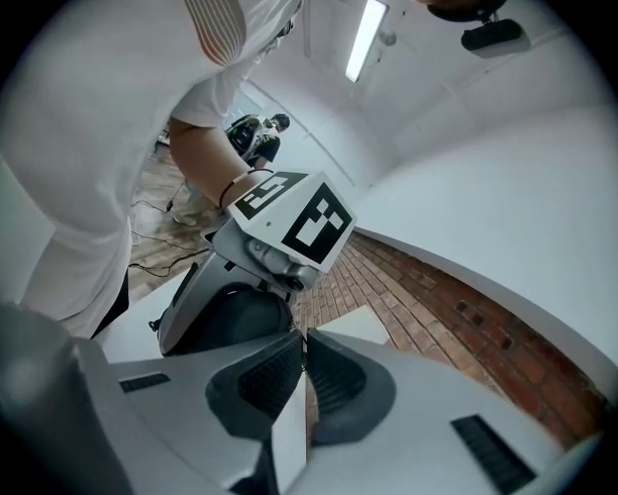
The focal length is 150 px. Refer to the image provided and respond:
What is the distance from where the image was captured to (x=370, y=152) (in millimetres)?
2312

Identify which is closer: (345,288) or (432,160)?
(345,288)

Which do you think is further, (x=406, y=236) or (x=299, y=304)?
(x=299, y=304)

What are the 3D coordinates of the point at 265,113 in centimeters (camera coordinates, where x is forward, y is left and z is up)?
(217.4, 77.0, 239.4)

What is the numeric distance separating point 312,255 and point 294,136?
2.89m

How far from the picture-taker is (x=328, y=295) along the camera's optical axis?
3.385 feet

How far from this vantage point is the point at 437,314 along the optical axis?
0.41 meters

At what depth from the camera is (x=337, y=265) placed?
1.33 metres

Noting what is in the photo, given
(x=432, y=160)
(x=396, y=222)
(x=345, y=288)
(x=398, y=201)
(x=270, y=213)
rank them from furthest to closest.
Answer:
(x=432, y=160)
(x=398, y=201)
(x=345, y=288)
(x=396, y=222)
(x=270, y=213)

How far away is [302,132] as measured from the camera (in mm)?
2271

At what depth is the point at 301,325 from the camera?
0.94 m

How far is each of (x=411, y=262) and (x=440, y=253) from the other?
0.29 metres

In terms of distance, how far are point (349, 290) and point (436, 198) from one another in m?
0.75

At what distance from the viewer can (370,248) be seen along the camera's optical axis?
3.816ft

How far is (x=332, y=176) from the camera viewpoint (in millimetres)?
2431

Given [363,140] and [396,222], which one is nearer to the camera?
[396,222]

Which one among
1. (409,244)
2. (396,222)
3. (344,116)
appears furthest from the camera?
(344,116)

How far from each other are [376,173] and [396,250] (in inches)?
82.28

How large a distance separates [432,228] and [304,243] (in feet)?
2.31

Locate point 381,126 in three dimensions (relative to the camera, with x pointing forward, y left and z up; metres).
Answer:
(2.106, -1.240, 2.081)

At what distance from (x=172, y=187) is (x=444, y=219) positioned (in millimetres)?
2360

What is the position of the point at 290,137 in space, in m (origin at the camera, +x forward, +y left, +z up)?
(2.294, 0.313, 1.877)

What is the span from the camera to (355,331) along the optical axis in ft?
1.11
